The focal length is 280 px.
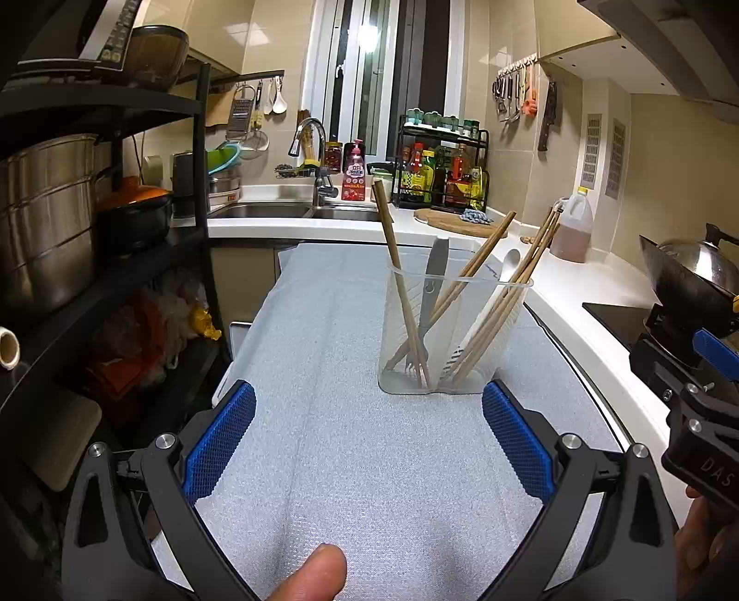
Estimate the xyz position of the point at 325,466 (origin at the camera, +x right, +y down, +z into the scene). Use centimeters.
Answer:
(-4.1, 15.3, 23.0)

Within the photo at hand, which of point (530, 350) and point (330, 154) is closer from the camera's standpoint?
point (530, 350)

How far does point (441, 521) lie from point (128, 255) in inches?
30.94

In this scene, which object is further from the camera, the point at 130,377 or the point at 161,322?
the point at 161,322

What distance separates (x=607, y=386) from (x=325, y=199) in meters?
1.197

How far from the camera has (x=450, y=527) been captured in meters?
0.178

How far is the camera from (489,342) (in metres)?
0.300

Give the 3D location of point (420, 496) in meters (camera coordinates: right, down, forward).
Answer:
(0.045, 0.174, 0.207)

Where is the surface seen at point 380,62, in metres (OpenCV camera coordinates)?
(0.054, -1.191, 1.050)

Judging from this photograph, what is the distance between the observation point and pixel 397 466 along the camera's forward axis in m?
0.237

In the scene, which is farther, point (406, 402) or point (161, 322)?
point (161, 322)

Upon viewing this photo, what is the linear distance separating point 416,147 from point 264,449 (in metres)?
1.192

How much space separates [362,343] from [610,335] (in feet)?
1.442

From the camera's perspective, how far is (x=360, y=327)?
443mm

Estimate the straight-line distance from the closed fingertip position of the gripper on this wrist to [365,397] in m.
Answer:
0.201

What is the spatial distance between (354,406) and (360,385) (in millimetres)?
35

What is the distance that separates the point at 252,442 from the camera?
240 millimetres

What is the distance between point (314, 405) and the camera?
0.297m

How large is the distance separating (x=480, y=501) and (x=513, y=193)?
103.6cm

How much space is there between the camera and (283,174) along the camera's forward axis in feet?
3.481

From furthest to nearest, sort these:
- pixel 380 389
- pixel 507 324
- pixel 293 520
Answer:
pixel 380 389, pixel 507 324, pixel 293 520

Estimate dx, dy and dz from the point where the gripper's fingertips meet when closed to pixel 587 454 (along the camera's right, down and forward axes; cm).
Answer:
(6.3, 1.0, -7.5)

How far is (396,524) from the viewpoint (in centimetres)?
18.3

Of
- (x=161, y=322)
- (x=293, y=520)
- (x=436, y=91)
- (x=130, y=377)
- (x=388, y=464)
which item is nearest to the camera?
(x=293, y=520)

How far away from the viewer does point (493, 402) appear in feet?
0.337

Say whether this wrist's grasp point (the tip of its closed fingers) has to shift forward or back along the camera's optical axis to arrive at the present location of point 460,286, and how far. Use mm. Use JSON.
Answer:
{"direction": "forward", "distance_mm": 129}

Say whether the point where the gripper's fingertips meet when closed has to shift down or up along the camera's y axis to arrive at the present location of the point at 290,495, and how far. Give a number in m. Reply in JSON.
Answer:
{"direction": "down", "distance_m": 0.133}
